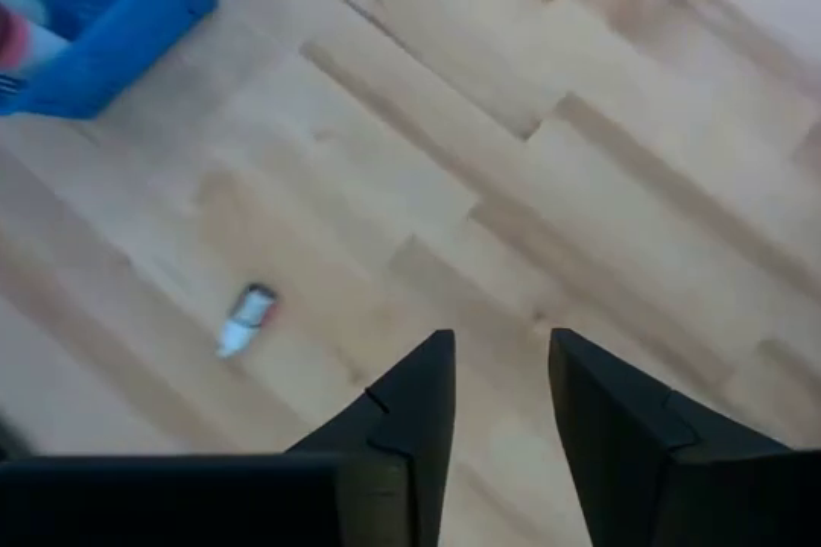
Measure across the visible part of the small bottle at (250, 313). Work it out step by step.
Real size ~ 5.2 cm
Opposite edges: (225, 358), (266, 287)
Apparent size = sqrt((266 - 225)**2 + (358 - 287)**2) = 82 px
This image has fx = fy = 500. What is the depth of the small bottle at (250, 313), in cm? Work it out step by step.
Depth = focal length * real size / apparent size = 500 * 5.2 / 82 = 31.7 cm
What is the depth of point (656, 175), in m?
0.300
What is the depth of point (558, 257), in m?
0.304
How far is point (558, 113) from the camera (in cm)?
30.6
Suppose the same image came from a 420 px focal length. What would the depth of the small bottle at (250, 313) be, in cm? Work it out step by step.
Depth = focal length * real size / apparent size = 420 * 5.2 / 82 = 26.6 cm
